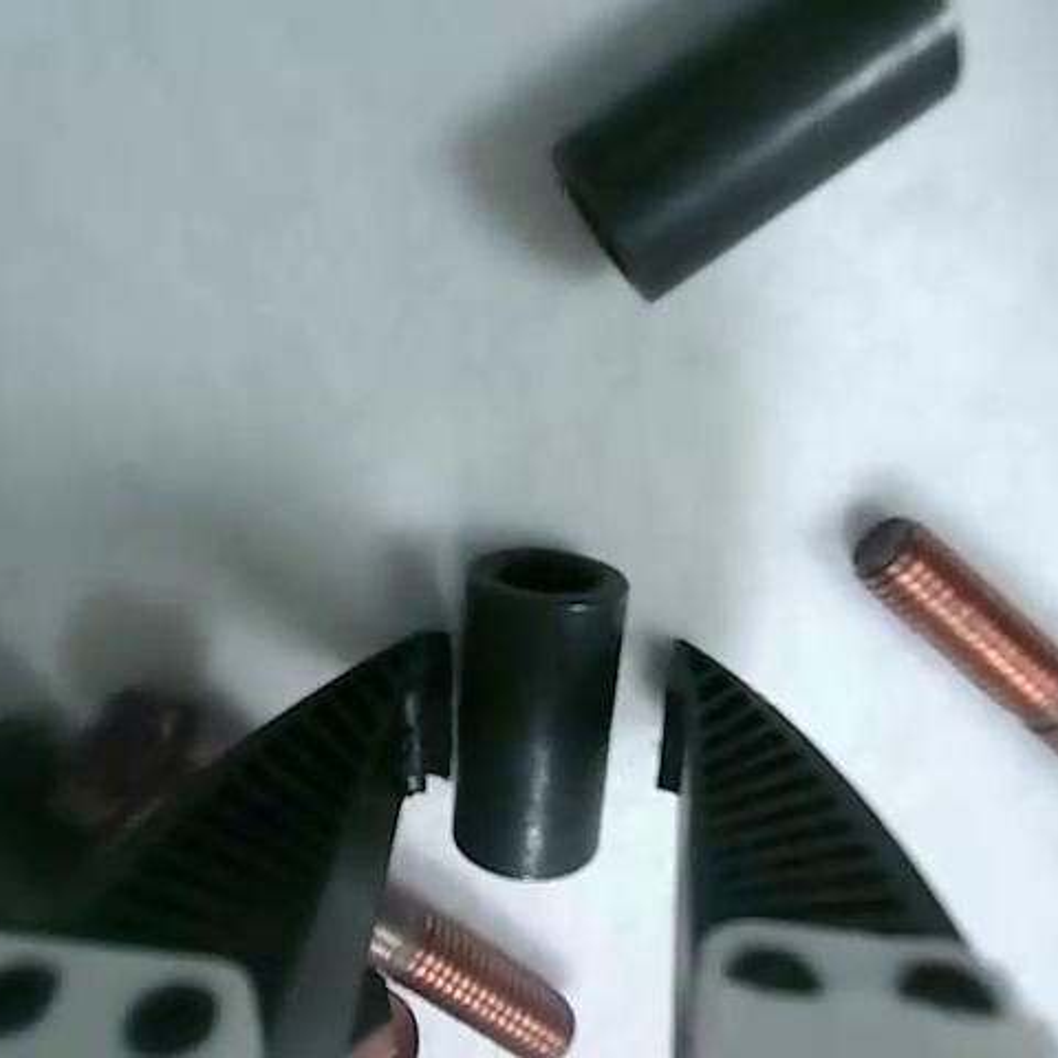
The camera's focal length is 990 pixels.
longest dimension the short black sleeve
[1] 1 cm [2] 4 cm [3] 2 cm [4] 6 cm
[2] 4 cm
